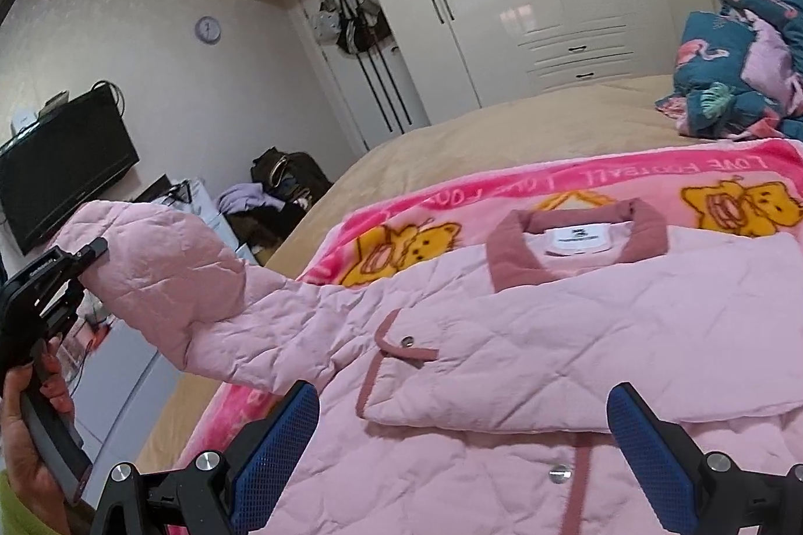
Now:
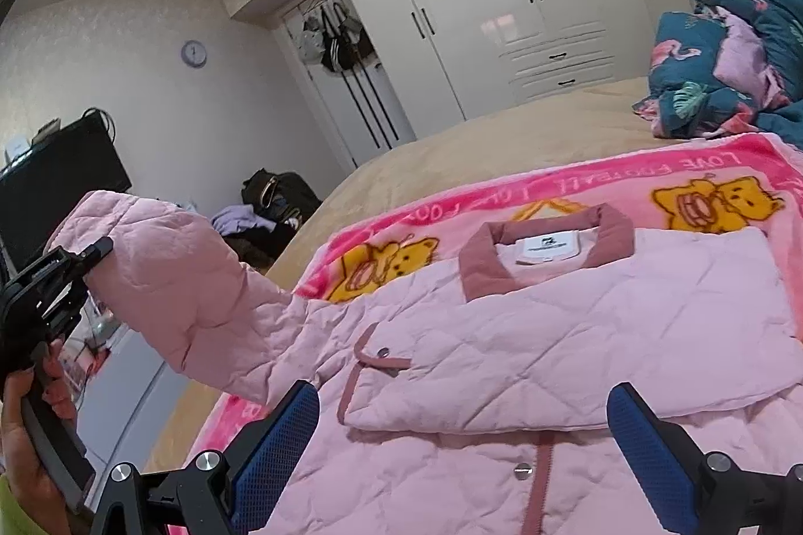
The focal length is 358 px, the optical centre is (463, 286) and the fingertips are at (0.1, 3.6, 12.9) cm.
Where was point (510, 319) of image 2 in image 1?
[547, 313]
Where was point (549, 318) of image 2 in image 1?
[588, 313]
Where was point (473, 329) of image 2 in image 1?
[506, 321]
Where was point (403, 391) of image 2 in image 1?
[430, 385]
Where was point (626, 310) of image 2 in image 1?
[667, 309]
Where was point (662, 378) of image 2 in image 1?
[704, 381]
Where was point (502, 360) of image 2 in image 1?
[539, 355]
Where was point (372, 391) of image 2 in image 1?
[395, 383]
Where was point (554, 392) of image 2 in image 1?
[596, 392]
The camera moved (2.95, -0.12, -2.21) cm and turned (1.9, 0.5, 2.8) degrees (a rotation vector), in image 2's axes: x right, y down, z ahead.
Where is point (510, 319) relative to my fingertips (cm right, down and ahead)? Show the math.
In image 1: (547, 313)
Lens distortion: small
With the camera's turn undone = (547, 313) rotated by (-1.9, -0.5, -2.8) degrees = (545, 321)
Parallax in x = 545 - 510 = 35 px
Pixels from centre = 545 - 463 = 82 px
Depth = (focal length * move right - pixels from centre * move ahead) / parallax = (358 * 2.95 - 82 * (-2.21)) / 35 = (1056.1 - (-181.22)) / 35 = 1237.32 / 35 = 35.4 cm
Right of the camera = (x - centre x) * depth / focal length = (510 - 463) * 35.4 / 358 = 4.6 cm
Down from the camera = (y - centre y) * depth / focal length = (319 - 286) * 35.4 / 358 = 3.3 cm
From the fingertips = (right, down, depth) - fingertips = (4.6, 3.3, 35.4) - (0.1, 3.6, 12.9) = (4.5, -0.3, 22.5) cm
Between the fingers? no
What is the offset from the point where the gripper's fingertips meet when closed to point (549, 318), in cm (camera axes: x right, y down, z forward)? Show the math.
In image 1: (588, 313)
Lens distortion: too large to triangulate
Estimated depth: about 32.7 cm
Right of the camera: about 8.0 cm
Down from the camera: about 3.0 cm
From the fingertips = (right, down, depth) - fingertips = (8.0, 3.0, 32.7) - (0.1, 3.6, 12.9) = (7.9, -0.6, 19.8) cm
Between the fingers? no
